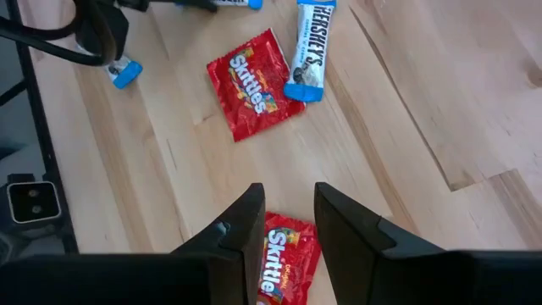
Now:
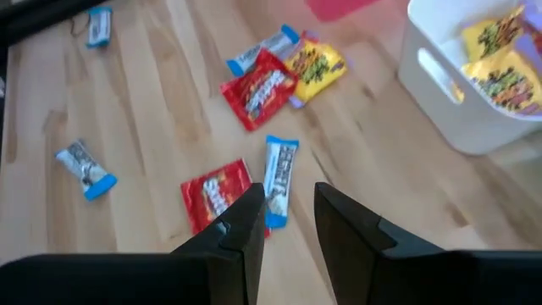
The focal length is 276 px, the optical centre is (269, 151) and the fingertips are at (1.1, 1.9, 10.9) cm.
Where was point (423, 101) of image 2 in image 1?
out of view
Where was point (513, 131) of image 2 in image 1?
out of view
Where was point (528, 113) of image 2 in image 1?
out of view
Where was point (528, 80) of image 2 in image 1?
out of view
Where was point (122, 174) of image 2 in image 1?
[145, 60]
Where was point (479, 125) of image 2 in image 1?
out of view
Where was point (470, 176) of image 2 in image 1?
out of view
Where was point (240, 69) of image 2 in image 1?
out of view
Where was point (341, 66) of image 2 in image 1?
out of view
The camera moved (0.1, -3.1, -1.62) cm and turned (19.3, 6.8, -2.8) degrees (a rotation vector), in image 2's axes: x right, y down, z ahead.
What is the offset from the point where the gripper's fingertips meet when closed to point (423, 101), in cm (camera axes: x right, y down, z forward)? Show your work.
Match in image 1: out of view, so can't triangulate
Depth by eye ≈ 26.5 cm
Right of the camera = (x - centre x) × depth / focal length = (423 - 269) × 26.5 / 276 = 14.8 cm
Down from the camera = (y - centre y) × depth / focal length = (101 - 151) × 26.5 / 276 = -4.8 cm
Offset = (right, down, depth) - fingertips = (14.8, -4.8, 26.5) - (1.1, 1.9, 10.9) = (13.7, -6.7, 15.6) cm
If I closed now, would that point be between the fingertips? no
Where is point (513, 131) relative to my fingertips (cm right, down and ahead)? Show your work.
Match in image 1: out of view, so can't triangulate
Depth by eye ≈ 19.8 cm
Right of the camera ≈ 17.8 cm
Down from the camera ≈ -1.4 cm
Offset = (right, down, depth) - fingertips = (17.8, -1.4, 19.8) - (1.1, 1.9, 10.9) = (16.7, -3.3, 8.9) cm
If I closed now, would that point be between the fingertips? no
